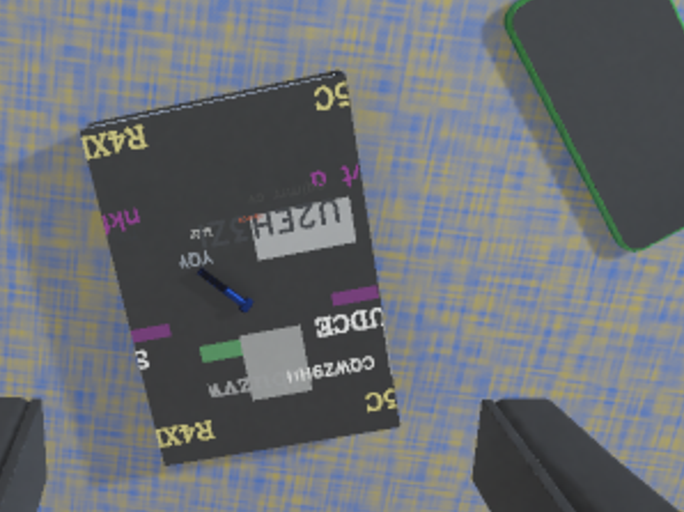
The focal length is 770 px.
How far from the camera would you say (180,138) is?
39.0cm

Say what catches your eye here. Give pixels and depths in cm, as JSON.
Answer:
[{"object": "bolt", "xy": [226, 290], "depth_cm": 41.1}, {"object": "phone", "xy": [630, 95], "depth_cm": 43.8}, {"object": "book", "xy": [262, 239], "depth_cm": 41.3}]

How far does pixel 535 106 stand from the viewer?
0.441 meters

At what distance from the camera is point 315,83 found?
1.287 feet

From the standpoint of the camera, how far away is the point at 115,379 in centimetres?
45.3

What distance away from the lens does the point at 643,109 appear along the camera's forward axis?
1.449ft

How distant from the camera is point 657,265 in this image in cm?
48.0

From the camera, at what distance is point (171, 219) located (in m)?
0.401
